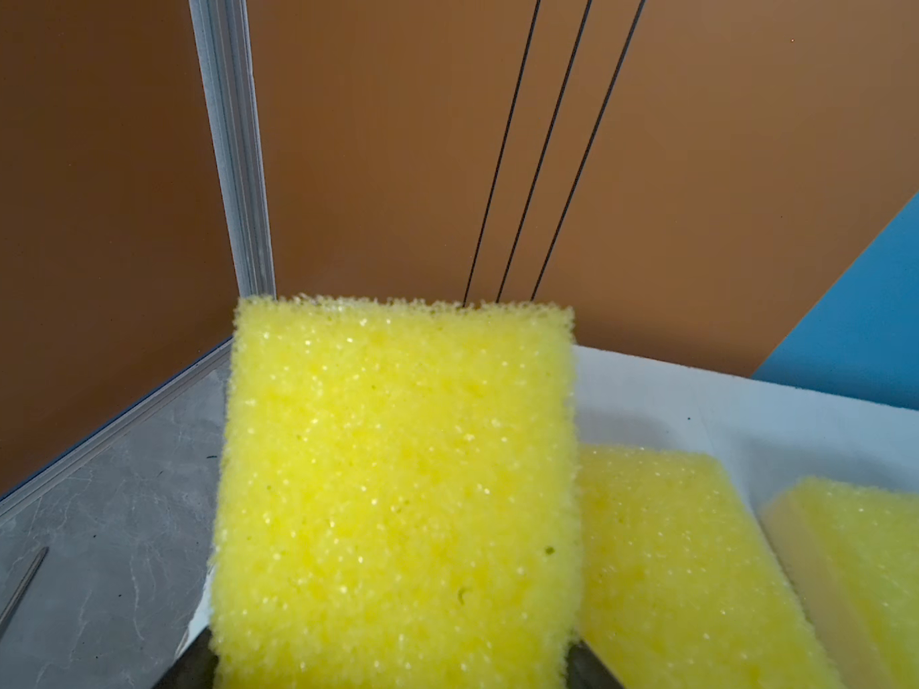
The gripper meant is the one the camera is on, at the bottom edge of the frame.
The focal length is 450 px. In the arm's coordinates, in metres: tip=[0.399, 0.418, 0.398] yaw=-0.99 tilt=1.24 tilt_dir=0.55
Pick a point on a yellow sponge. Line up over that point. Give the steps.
Yellow sponge: pixel (396, 487)
Going straight down, the gripper lands at: (399, 650)
Error right in the image ≈ -0.003 m
Error up in the image ≈ 0.014 m
Image right, in the arm's axes = (cos(yaw), sin(yaw)) = (cos(-0.99), sin(-0.99)) = (0.549, -0.836)
Image up, in the arm's axes = (-sin(yaw), cos(yaw)) = (0.836, 0.549)
Move = error right × image right + error up × image up = -0.003 × (0.549, -0.836) + 0.014 × (0.836, 0.549) = (0.010, 0.010) m
Goal = tip + move = (0.399, 0.418) + (0.010, 0.010) = (0.409, 0.428) m
Length of the move = √(0.010² + 0.010²) = 0.014 m
Lined up already (within 0.02 m)? 0.014 < 0.02, so yes
